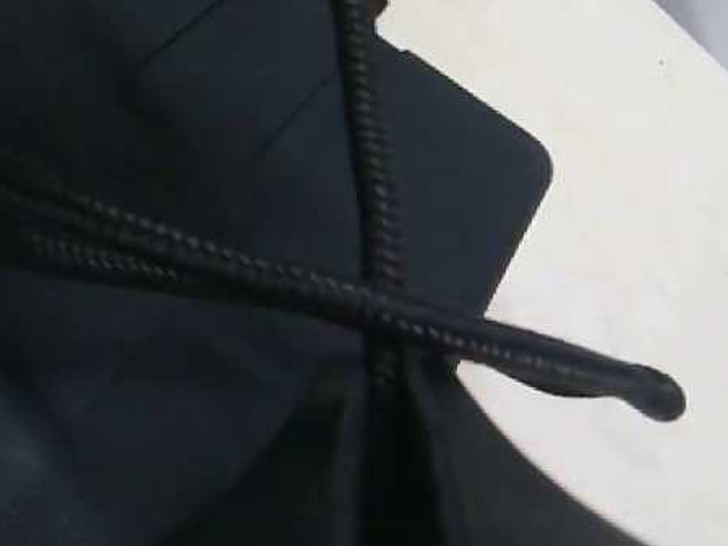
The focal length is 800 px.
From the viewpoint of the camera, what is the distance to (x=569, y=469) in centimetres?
27.7

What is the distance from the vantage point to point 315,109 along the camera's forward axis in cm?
21.8

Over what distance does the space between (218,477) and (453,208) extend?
98 mm

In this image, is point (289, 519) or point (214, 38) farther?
point (214, 38)

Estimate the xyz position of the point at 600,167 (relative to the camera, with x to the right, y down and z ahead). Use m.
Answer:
(0.109, -0.049, 0.367)

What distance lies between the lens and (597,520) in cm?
7.3

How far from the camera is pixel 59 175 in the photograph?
18.1 centimetres

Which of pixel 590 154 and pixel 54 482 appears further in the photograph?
pixel 590 154

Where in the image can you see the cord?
[373,191]

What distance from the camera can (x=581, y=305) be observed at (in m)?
0.318

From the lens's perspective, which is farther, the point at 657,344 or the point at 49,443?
the point at 657,344

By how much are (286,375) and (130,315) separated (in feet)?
0.118

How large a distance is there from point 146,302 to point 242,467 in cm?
4.1

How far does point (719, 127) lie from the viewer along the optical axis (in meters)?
0.424

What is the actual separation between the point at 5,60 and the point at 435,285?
0.389ft

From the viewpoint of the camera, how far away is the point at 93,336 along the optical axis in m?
0.166

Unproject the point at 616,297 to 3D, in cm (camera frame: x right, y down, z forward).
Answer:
(10.3, 1.0, 32.9)

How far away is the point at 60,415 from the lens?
0.157m
